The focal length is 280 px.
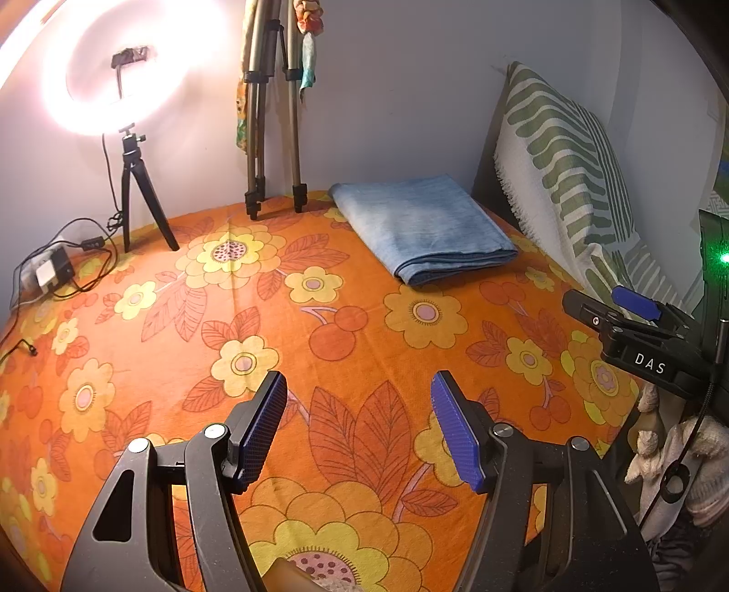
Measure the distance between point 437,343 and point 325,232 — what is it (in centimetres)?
23.3

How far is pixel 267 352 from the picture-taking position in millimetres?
243

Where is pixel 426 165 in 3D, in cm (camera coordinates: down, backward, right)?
(-30.7, -56.9, 15.3)

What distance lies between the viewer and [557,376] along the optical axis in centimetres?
24.4

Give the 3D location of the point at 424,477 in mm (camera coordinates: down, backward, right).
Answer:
(129, -172, 48)

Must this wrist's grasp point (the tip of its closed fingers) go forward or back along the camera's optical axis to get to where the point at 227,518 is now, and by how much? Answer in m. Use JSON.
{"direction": "back", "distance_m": 0.087}

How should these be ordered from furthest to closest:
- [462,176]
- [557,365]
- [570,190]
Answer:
[462,176] > [570,190] > [557,365]

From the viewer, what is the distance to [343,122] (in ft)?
1.445

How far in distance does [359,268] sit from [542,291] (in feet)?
0.906

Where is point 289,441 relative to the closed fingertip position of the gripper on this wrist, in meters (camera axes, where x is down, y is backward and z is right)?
(0.070, -0.053, -0.051)

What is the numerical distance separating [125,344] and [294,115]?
1.216 feet

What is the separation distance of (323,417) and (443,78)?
0.631m

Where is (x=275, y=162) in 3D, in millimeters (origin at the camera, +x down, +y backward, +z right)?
(-249, -444, -150)

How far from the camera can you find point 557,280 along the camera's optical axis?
1.265 ft

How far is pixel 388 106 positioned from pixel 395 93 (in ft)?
0.104

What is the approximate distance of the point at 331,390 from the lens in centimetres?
22.1

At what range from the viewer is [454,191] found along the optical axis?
17.85 inches

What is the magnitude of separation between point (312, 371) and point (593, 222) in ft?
1.894

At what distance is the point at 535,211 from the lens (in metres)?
0.490

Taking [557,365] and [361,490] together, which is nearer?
[361,490]

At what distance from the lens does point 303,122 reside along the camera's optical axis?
41.4 cm

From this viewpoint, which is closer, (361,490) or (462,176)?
(361,490)

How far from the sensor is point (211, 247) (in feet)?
1.168

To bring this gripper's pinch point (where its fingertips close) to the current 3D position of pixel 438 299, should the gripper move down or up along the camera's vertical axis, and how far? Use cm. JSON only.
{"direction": "up", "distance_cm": 3.6}

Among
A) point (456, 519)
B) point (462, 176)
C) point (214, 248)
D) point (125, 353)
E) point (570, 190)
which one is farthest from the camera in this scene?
point (462, 176)

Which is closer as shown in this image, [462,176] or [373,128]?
[373,128]

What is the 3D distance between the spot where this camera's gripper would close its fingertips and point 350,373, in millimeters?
108
